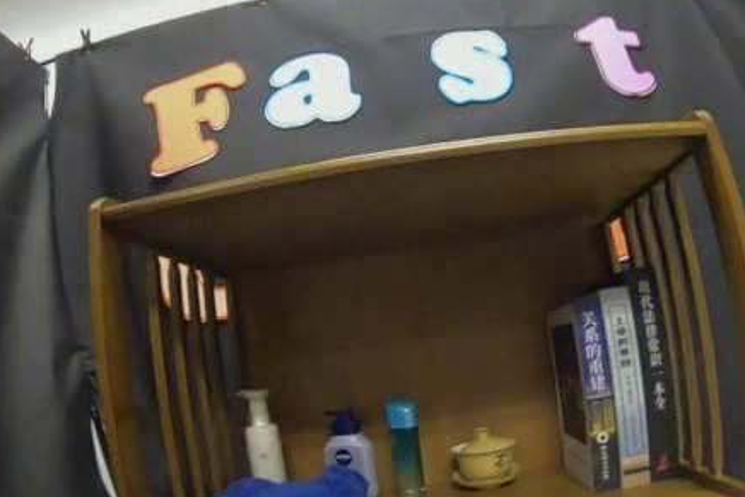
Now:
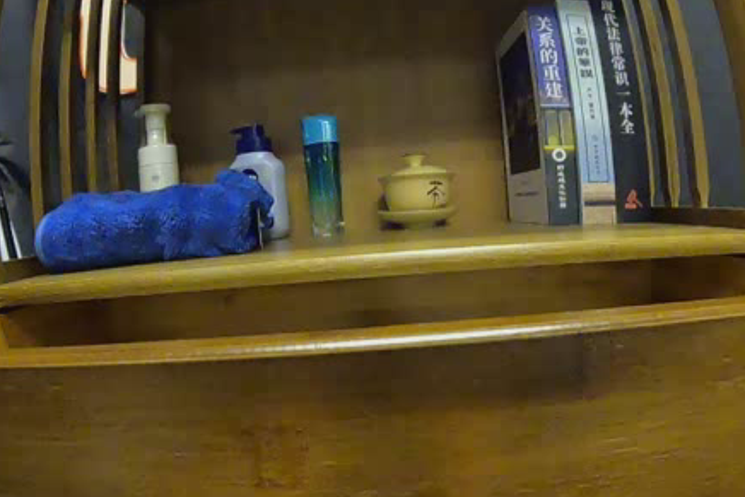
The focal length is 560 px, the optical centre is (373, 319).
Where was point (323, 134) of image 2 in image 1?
[405, 419]
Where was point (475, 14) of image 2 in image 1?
[527, 275]
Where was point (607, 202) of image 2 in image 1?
[642, 469]
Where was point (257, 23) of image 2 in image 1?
[334, 292]
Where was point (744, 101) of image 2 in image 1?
out of view
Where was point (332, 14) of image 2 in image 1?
[400, 284]
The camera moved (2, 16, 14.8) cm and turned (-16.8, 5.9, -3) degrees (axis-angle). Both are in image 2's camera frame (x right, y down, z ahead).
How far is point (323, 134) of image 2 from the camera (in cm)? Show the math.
Same point in image 1: (405, 419)
Lens distortion: too large to triangulate
Estimated depth ≈ 59.0 cm
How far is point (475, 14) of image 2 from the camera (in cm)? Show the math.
Same point in image 1: (527, 275)
Lens distortion: too large to triangulate
Estimated depth ≈ 61.9 cm
